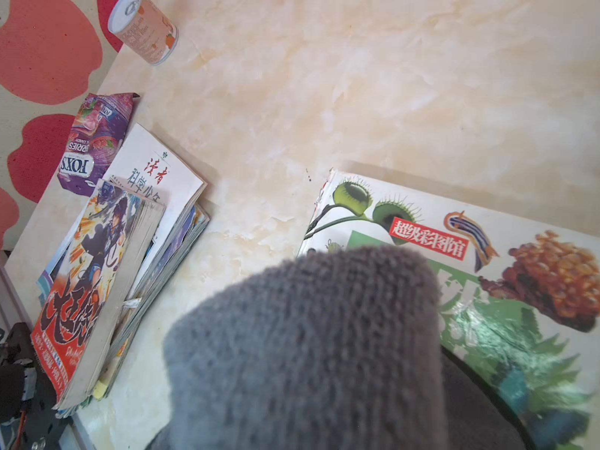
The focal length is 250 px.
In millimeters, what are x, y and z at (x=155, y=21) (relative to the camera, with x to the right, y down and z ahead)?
(-217, -287, 381)

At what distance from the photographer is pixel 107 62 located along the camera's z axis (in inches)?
21.11

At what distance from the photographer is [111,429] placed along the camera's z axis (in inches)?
11.11

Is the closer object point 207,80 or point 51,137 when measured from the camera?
point 207,80

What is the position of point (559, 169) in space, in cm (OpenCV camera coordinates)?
(17.6, -3.5, 16.4)

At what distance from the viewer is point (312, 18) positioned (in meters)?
0.29

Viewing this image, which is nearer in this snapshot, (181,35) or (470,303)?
(470,303)

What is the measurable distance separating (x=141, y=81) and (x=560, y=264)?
0.56 metres

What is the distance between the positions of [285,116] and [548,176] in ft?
0.76

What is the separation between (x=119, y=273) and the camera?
26.6 cm

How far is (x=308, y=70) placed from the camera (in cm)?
27.8

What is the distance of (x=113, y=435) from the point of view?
0.28 m

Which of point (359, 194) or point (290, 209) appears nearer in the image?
point (359, 194)

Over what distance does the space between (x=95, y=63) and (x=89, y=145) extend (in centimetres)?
25.0

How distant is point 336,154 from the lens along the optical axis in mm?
239

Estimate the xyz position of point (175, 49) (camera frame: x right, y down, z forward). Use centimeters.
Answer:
(-20.1, -26.6, 41.0)

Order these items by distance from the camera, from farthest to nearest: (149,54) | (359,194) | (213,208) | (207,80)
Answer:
(149,54)
(207,80)
(213,208)
(359,194)

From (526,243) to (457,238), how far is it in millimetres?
34

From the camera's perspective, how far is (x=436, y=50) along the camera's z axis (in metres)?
0.22

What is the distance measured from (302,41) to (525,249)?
0.956ft

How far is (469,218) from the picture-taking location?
0.15m

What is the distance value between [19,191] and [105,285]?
0.43 meters

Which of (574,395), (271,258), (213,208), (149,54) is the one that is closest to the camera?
(574,395)
